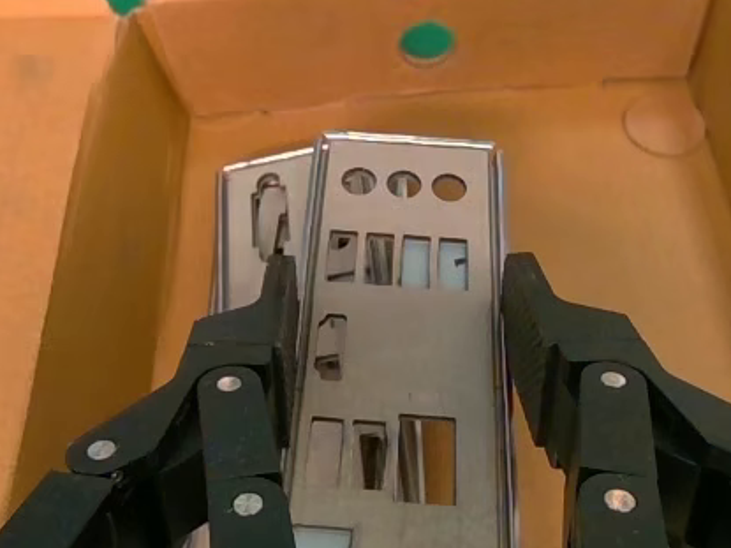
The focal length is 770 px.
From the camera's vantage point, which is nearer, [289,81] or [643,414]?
[643,414]

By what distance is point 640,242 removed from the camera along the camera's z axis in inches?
8.81

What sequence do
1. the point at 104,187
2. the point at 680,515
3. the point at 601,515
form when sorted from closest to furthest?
1. the point at 601,515
2. the point at 680,515
3. the point at 104,187

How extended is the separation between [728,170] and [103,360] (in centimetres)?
18.4

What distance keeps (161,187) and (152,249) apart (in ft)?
0.07

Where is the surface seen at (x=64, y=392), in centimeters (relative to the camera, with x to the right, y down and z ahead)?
(-6.9, 2.7, 17.4)

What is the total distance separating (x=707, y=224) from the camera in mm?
225

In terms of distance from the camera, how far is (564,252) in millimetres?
224

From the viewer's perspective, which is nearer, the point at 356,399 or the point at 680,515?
the point at 680,515

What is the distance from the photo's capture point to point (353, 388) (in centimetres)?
16.0

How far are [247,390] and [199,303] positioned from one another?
0.12 meters

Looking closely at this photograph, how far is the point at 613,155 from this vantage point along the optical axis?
0.786 ft

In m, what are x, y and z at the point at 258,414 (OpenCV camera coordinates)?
(-0.016, 0.020, 0.111)

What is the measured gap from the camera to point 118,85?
21.2cm

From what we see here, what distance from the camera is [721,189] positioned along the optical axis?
23.0 cm

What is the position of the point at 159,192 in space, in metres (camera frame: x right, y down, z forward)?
(-0.063, -0.025, 0.234)

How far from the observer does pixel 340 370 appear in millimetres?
163

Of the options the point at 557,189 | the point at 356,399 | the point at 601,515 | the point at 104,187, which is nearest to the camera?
the point at 601,515

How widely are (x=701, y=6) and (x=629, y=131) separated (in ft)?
0.14

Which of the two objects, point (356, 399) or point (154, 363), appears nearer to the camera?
point (356, 399)

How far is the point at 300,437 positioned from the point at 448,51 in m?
0.14

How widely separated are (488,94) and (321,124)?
0.186ft

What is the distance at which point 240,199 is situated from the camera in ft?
0.75
